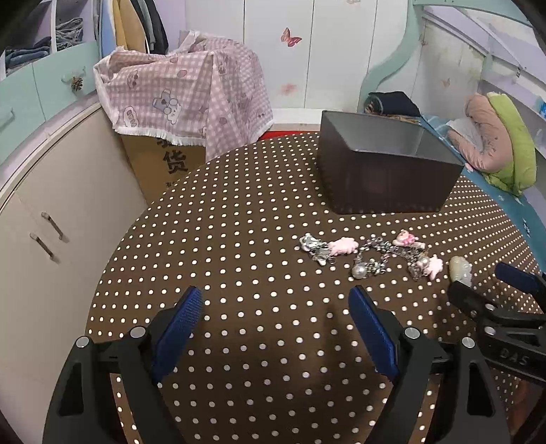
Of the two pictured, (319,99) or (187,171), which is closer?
(187,171)

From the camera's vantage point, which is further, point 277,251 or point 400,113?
point 400,113

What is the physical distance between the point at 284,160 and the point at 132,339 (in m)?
0.246

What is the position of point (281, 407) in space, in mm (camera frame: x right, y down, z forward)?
(4, 108, 94)

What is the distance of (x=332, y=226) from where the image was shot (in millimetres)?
189

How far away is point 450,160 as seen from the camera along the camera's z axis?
175 mm

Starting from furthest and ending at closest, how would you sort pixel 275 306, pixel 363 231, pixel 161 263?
pixel 363 231 → pixel 161 263 → pixel 275 306

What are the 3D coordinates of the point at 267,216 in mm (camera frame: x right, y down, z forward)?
(-5, -5, 198)

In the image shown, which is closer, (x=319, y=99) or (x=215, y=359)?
(x=215, y=359)

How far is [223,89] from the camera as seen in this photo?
57.1cm

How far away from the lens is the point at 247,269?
6.33 inches

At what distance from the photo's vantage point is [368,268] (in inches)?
6.18

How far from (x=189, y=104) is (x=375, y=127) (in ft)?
1.860

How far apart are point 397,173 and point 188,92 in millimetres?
635

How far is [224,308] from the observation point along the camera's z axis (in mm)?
140

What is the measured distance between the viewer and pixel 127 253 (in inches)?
6.62

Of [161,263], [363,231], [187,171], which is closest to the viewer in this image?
[161,263]

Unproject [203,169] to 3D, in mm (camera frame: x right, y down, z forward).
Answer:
(-85, -65, 253)

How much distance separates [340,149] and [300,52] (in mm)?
1331

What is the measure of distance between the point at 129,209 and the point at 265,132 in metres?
0.790

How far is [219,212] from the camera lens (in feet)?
0.664

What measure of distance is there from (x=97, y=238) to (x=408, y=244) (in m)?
0.867

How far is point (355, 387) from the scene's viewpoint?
0.326 feet
